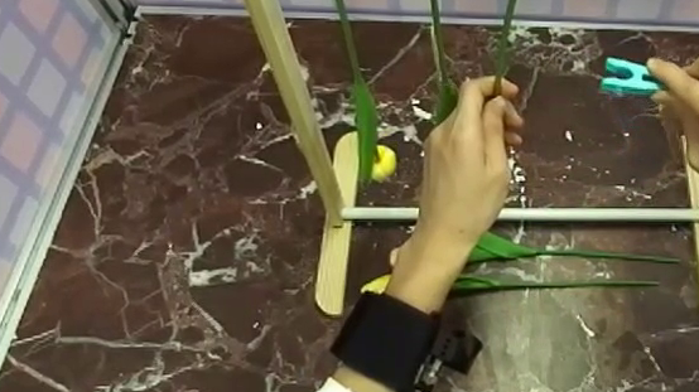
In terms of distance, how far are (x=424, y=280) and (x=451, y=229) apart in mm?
41

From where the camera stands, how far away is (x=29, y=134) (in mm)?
910

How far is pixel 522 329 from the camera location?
0.705 m

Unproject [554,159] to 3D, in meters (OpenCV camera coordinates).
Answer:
(0.249, -0.043, 0.785)

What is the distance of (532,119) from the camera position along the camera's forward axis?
32.23 inches

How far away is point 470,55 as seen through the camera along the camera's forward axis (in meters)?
0.877

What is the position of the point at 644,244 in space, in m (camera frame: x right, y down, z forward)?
(0.336, 0.059, 0.721)

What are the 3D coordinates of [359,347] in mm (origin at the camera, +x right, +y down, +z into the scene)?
(8, 102, 470)

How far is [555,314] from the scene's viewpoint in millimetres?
703

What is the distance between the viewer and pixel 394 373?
18.04 inches

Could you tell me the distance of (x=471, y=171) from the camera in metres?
0.471

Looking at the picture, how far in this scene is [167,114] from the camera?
90.3 centimetres

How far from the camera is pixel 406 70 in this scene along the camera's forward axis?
887mm
